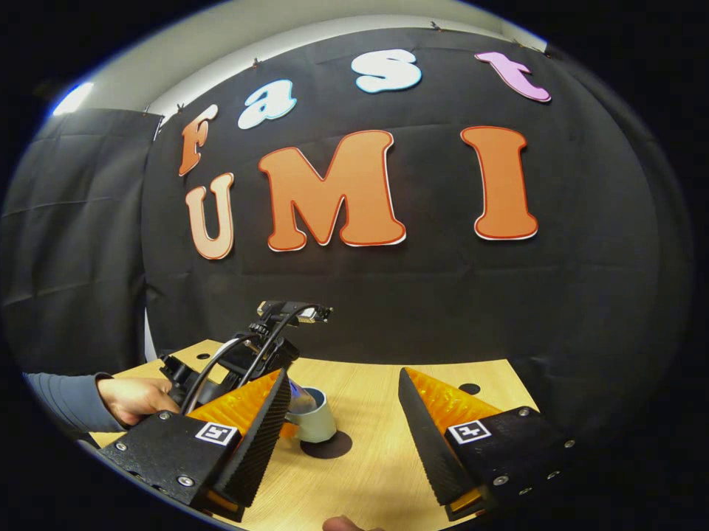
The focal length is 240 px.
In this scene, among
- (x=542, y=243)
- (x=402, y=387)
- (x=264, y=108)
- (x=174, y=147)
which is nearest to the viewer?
(x=402, y=387)

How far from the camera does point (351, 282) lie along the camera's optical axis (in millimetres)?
599

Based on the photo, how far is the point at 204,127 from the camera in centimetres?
69.1

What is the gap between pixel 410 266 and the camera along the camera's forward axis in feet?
1.771

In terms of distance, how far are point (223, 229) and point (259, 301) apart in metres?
0.301

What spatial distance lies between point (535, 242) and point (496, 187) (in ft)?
0.554

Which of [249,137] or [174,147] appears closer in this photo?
[249,137]

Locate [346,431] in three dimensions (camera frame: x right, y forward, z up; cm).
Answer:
(-1.1, 36.1, -37.5)

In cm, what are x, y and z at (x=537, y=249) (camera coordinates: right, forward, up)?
(42.9, 43.1, 4.6)

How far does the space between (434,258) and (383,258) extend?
120 millimetres

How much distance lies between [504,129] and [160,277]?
135.9 centimetres

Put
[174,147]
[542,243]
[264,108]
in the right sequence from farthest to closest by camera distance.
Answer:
[174,147] → [264,108] → [542,243]

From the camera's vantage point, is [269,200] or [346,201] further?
[269,200]

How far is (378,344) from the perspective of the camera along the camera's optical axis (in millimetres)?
622

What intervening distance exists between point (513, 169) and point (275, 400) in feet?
1.999

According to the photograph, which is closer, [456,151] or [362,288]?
[456,151]

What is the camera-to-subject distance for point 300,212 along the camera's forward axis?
591 mm

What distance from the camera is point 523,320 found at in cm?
47.5

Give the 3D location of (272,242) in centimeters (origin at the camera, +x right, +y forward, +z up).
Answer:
(-23.1, 64.2, 7.6)

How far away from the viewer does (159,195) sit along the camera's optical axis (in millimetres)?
769

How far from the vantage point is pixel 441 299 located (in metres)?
0.536

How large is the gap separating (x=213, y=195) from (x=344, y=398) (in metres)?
0.832

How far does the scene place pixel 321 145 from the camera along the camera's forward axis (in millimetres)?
544
